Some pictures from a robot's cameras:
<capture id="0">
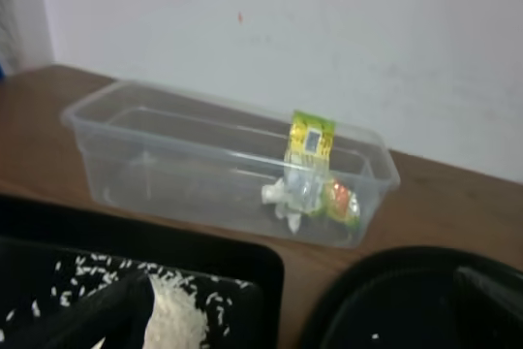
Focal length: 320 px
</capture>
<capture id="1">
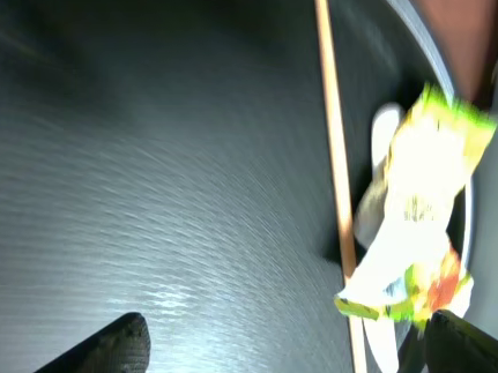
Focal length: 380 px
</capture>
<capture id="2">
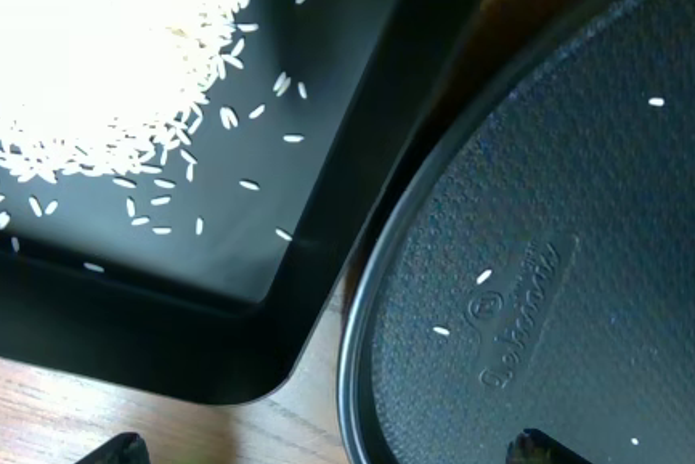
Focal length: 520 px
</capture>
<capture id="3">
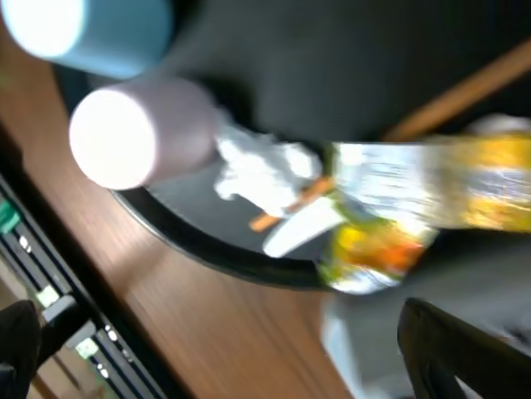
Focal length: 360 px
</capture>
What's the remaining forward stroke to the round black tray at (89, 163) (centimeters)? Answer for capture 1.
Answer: 8
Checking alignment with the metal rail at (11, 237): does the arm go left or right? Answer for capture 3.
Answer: left
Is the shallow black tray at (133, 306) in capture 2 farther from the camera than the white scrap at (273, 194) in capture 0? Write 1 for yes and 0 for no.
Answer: 0
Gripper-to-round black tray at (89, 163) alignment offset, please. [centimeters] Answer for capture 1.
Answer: 8 to the left, 2 up
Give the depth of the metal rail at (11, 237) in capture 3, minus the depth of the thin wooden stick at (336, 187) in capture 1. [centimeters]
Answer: 13
